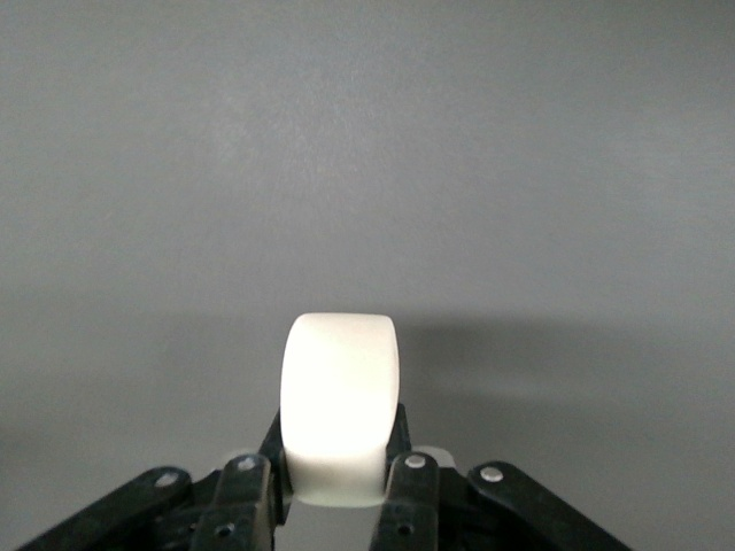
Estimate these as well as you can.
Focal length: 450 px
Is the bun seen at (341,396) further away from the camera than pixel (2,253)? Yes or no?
No.
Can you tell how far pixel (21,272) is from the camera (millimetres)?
About 271mm.
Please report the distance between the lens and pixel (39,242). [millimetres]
Maybe 269mm.
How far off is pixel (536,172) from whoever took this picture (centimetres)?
25.7cm.
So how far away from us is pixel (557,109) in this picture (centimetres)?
I'd say 25.3cm.
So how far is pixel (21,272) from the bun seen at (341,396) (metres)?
Roughly 0.251m.
